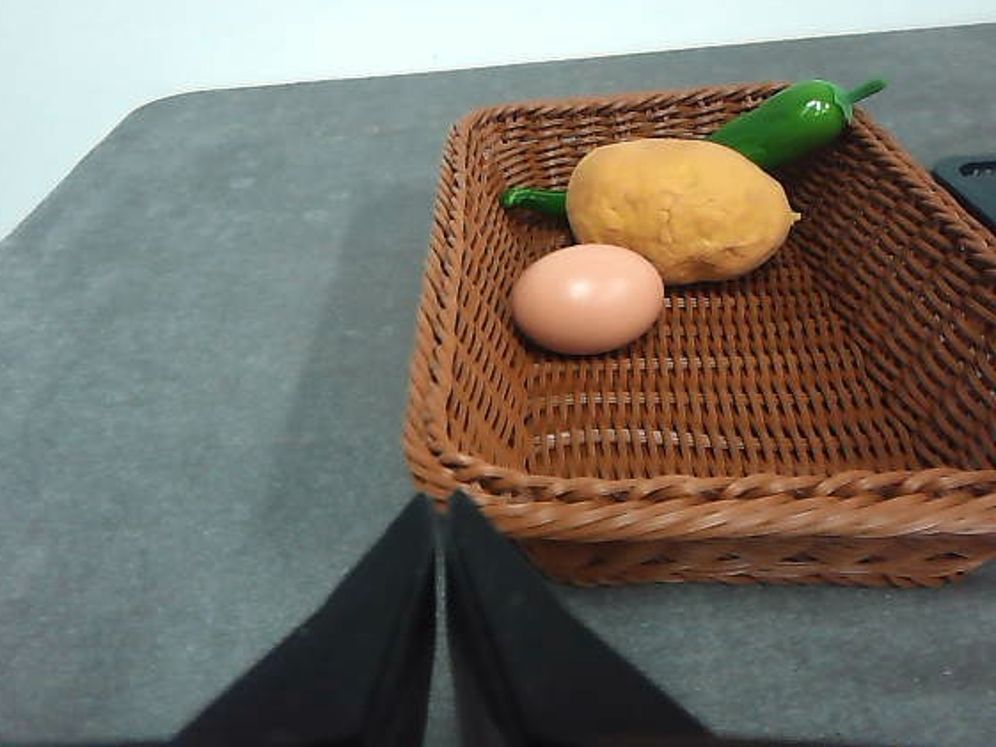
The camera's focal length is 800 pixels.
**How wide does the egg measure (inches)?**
Around 2.3 inches, I'd say.

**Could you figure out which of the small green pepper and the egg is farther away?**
The small green pepper is the farther one.

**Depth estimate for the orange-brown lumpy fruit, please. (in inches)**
Depth: 12.8 inches.

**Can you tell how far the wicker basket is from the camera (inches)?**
It's about 7.6 inches away.

